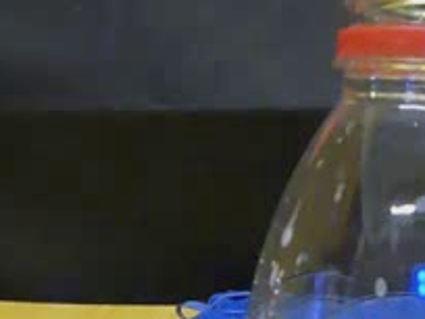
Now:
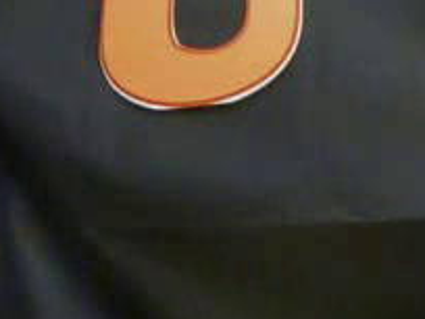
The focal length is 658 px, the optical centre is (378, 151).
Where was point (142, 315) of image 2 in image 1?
out of view
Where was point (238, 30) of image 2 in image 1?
out of view
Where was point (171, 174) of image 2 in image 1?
out of view
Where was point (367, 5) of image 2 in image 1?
out of view
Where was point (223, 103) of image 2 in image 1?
out of view
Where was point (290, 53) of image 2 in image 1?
out of view
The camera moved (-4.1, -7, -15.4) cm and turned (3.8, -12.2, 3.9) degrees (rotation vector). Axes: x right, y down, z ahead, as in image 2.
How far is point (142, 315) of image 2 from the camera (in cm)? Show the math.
In image 1: out of view, so can't triangulate
Estimated depth ≈ 71.0 cm
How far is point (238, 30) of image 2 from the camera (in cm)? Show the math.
In image 1: out of view, so can't triangulate
Estimated depth ≈ 69.3 cm
